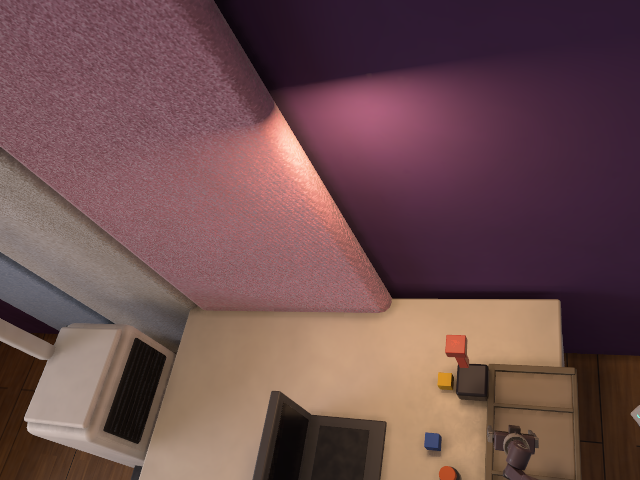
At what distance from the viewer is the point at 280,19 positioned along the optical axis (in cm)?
132.7

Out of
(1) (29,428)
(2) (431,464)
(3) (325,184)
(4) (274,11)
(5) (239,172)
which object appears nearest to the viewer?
(4) (274,11)

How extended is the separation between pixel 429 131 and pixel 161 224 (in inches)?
39.89

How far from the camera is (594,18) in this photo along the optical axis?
1187mm

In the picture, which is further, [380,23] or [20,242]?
[20,242]

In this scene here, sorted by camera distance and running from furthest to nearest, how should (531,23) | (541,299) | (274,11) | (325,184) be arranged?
(541,299) > (325,184) > (274,11) > (531,23)

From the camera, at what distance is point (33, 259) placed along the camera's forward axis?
8.384 feet

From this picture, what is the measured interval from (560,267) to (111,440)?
1.882 m

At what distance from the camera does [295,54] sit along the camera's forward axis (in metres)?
1.412

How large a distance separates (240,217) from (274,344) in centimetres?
80.1

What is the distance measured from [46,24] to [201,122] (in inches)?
16.17

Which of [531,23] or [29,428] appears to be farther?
[29,428]

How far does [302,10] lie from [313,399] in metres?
1.537

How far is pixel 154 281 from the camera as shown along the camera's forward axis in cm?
254.1

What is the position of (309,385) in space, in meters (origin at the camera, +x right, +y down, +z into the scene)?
(-0.043, 0.590, 2.352)

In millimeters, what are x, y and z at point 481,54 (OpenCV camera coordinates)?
(366, -421, 1315)

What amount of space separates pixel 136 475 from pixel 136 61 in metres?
2.159

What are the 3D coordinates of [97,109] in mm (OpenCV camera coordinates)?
(-591, -347, 1539)

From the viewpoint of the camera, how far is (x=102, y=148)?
1.697 metres

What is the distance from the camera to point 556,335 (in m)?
2.103

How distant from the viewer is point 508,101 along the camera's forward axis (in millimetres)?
1425

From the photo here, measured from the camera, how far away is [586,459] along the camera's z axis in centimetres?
250.0

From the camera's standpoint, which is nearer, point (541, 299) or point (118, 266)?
point (541, 299)
